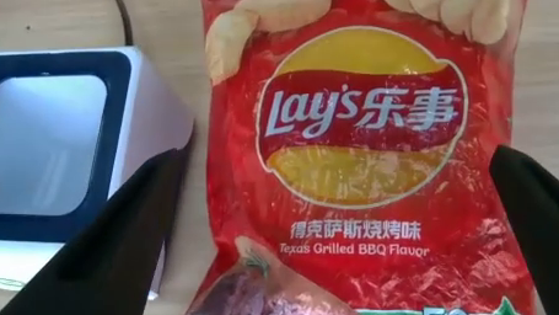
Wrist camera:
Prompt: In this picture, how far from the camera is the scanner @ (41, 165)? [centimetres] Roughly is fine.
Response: 18 centimetres or so.

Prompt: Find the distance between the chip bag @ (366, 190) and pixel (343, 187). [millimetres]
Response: Just about 8 millimetres.

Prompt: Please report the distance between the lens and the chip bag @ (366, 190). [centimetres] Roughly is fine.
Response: Roughly 14 centimetres.

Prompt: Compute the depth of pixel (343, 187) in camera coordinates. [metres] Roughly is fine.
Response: The depth is 0.14 metres.

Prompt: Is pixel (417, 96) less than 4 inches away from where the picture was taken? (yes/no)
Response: no

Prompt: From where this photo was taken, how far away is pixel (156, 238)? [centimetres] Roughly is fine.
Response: 10 centimetres, roughly.

